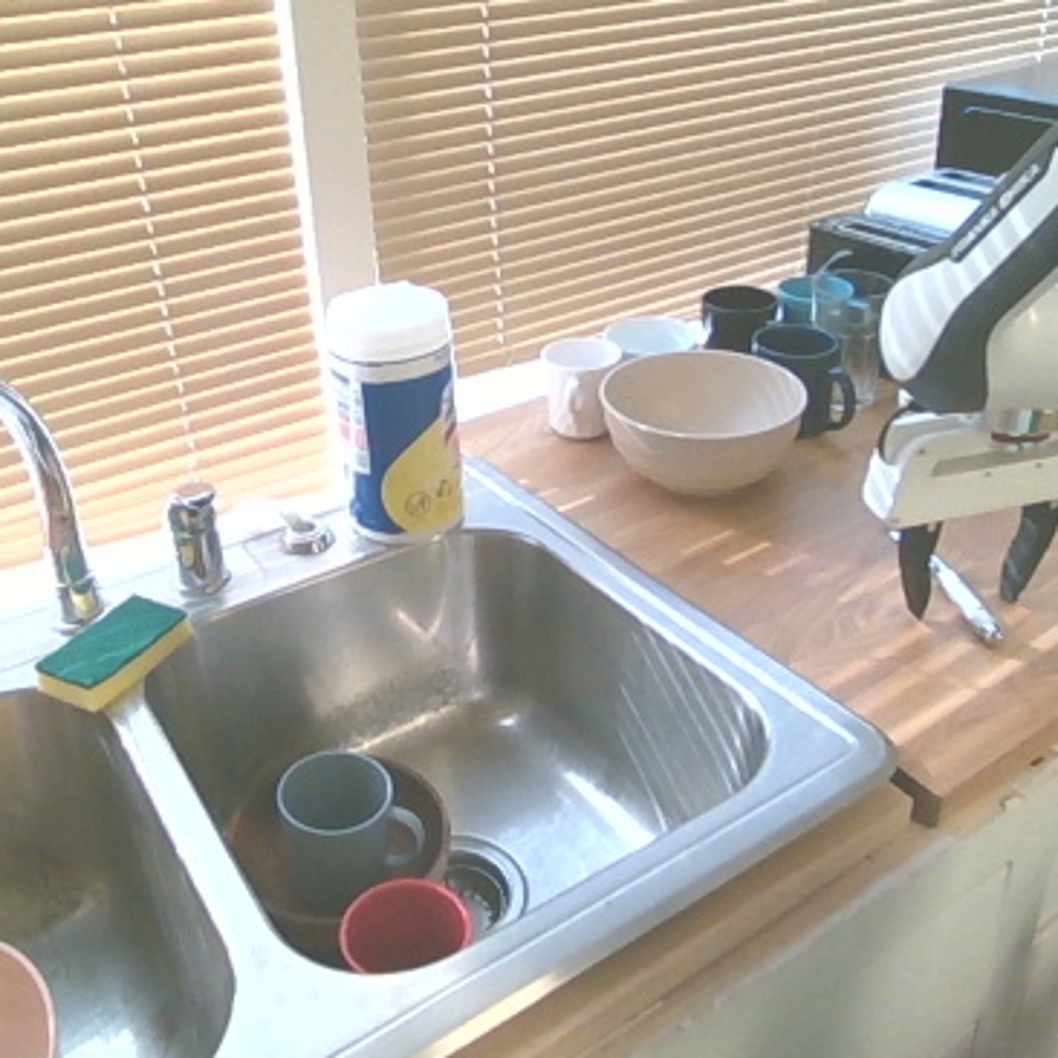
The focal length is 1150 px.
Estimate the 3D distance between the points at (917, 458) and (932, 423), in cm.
2.8
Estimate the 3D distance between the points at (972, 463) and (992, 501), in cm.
4.0
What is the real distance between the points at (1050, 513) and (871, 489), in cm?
15.7
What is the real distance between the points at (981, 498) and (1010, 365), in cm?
20.5
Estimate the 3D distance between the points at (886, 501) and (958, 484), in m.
0.056
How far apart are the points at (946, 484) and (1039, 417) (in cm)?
7.7
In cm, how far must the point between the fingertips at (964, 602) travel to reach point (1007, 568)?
4.5
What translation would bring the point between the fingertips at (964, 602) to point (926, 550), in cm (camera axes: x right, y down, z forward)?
-5.0, -4.9, -5.1
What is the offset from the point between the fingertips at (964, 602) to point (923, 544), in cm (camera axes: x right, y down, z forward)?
-5.4, -5.3, -5.4
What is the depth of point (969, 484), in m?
0.818
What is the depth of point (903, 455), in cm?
79.3
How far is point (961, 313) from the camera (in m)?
0.637
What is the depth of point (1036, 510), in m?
0.862
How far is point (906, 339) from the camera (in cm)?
68.0
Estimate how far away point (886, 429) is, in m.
0.796
